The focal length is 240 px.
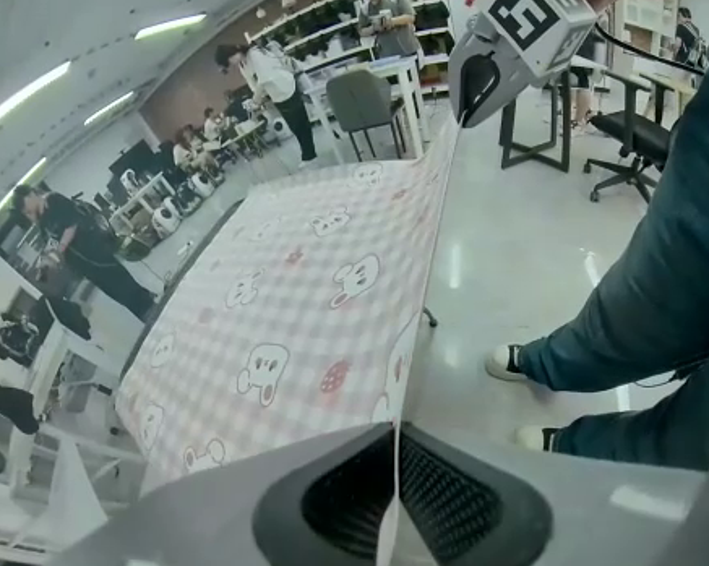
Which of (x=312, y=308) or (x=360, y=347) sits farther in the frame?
(x=312, y=308)

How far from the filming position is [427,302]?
1.06 metres

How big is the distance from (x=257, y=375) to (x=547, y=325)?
1014 millimetres

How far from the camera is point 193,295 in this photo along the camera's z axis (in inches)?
18.83

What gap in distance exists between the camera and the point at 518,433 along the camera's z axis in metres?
0.60

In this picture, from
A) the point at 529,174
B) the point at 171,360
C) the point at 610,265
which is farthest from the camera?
the point at 529,174

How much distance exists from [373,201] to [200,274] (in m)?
0.43

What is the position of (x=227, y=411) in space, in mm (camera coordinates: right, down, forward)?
(-152, 146, 253)

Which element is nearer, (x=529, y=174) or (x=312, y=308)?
(x=312, y=308)

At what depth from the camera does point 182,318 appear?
438mm

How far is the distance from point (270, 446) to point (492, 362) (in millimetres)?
807

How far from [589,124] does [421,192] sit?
2550 millimetres

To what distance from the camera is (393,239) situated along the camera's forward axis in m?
0.33

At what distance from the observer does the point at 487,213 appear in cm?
126.8

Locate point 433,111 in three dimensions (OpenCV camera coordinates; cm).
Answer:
(94.1, -221.8, 268.2)

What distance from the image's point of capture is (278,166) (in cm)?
311.7

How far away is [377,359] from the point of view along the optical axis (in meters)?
0.22

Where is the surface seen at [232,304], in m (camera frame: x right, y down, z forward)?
(-0.201, 0.033, 0.390)

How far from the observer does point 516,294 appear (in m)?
0.91

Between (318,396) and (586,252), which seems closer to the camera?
(318,396)

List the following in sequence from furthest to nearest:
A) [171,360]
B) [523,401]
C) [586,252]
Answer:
[586,252] → [523,401] → [171,360]

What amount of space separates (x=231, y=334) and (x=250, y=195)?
0.54 meters

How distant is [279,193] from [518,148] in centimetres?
192.8
